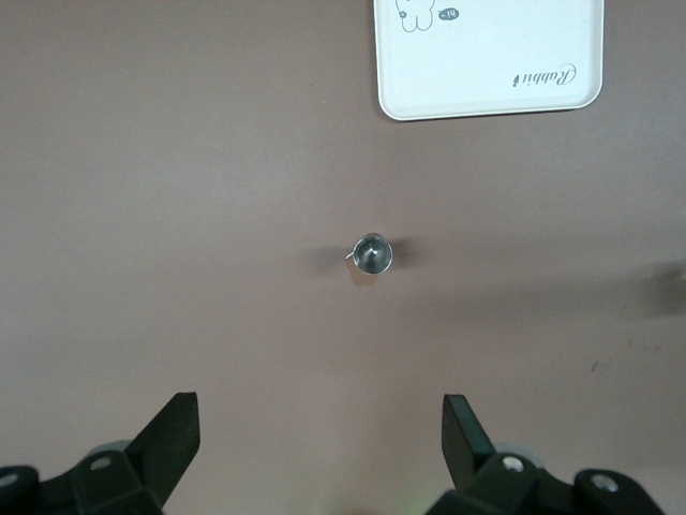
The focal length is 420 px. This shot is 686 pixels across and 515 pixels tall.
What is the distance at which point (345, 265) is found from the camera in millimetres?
632

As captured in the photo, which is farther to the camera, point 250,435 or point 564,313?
point 250,435

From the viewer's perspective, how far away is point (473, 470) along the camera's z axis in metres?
0.115

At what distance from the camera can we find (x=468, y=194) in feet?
1.999

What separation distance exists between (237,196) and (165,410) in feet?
1.713

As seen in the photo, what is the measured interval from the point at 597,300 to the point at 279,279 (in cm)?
48.4

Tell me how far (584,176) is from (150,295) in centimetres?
68.0

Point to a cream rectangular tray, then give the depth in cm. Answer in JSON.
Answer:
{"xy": [488, 87], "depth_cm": 58.5}

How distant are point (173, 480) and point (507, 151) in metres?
0.596

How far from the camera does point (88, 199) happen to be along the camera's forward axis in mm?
635

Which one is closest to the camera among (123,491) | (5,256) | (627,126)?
(123,491)

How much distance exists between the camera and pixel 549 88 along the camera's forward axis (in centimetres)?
58.1

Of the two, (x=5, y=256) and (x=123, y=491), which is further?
(x=5, y=256)

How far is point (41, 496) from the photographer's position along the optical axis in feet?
0.328

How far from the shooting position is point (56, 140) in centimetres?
62.4

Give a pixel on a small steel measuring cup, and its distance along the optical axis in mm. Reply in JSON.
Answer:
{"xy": [372, 254], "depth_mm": 526}

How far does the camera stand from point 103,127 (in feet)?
2.030

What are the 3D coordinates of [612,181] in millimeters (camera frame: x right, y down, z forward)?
(386, -116, 598)

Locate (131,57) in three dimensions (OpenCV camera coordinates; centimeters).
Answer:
(-31.5, -30.0, 60.3)
